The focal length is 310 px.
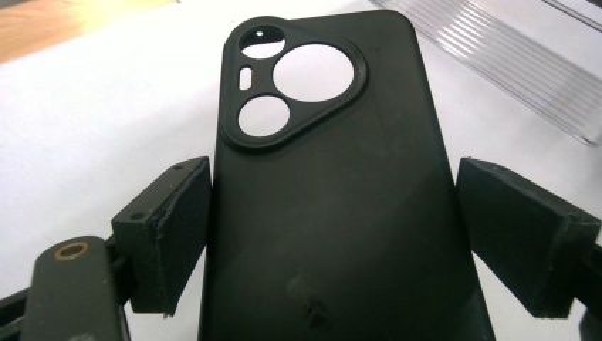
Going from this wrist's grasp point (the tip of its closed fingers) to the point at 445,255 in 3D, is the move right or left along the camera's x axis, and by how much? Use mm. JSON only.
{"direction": "right", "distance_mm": 29}

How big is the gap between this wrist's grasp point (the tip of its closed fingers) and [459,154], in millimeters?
163

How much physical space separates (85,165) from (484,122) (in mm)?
294

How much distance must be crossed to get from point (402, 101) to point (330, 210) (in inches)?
1.72

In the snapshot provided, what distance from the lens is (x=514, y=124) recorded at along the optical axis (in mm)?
252

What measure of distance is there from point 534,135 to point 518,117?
20 millimetres

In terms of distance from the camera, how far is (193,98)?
0.758ft

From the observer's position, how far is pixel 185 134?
0.215 metres

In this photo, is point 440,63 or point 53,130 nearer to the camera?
point 53,130

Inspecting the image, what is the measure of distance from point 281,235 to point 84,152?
0.587 ft

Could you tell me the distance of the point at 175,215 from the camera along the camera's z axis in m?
0.072

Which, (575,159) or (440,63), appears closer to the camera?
(575,159)

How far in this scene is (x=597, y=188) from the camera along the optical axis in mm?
228

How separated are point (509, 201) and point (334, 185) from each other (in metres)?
0.044

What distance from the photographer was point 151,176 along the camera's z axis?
0.196 metres

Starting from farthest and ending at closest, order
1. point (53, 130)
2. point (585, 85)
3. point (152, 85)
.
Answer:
point (585, 85) → point (152, 85) → point (53, 130)

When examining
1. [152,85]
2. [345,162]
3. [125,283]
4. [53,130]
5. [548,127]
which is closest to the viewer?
[125,283]

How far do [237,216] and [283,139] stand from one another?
2.7cm

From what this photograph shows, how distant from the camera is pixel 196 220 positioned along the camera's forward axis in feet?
0.275

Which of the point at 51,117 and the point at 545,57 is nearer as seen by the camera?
the point at 51,117

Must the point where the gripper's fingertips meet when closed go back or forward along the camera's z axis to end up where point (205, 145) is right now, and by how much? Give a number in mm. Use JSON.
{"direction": "forward", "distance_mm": 101}

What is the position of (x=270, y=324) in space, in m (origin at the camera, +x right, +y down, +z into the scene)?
(-0.008, 0.039, 0.079)

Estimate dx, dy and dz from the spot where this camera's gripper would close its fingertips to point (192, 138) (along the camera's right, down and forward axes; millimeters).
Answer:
(-85, -24, 102)

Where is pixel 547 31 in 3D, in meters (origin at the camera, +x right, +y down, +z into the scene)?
(0.257, -0.145, 0.319)

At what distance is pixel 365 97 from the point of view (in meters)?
0.102

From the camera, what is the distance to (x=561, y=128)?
25.4 cm

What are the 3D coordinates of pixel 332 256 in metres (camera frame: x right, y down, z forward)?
(0.009, 0.023, 0.083)
